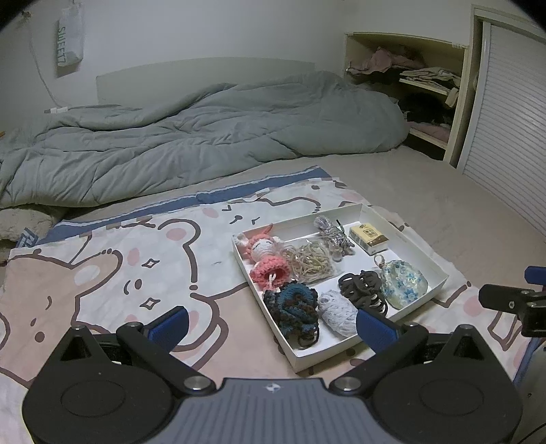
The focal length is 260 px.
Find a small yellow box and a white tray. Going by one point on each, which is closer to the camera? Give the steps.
Small yellow box: pixel (372, 241), depth ≈ 48.4 cm
White tray: pixel (306, 359), depth ≈ 28.8 cm
Compare the depths: 28.8 < 48.4
Answer: white tray
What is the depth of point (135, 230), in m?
0.514
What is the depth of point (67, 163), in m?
0.536
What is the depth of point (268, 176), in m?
0.766
